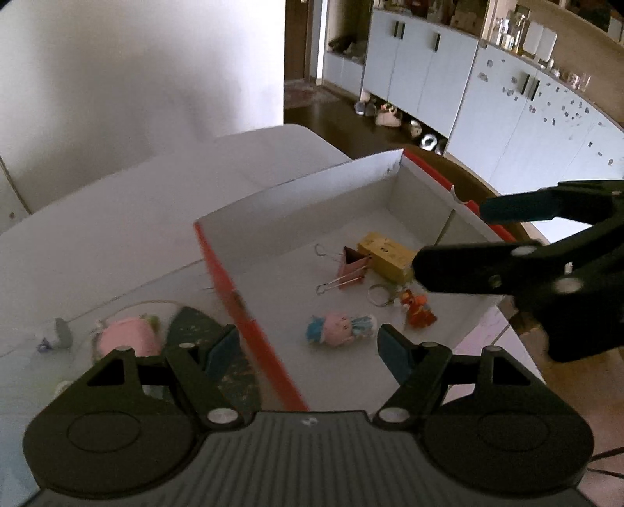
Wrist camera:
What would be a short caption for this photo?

Gripper over a box of trinkets

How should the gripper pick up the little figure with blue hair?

Gently, around its body

How much distance lies between the yellow carton at (386, 256) and the small red charm at (419, 308), point to point? (in centimeters)

Roughly 7 cm.

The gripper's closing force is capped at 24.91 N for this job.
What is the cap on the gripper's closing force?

24.91 N

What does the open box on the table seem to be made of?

Cardboard

Depth of the pale desk at (117, 218) from the viewer? (in centimeters)

Close to 39 cm.

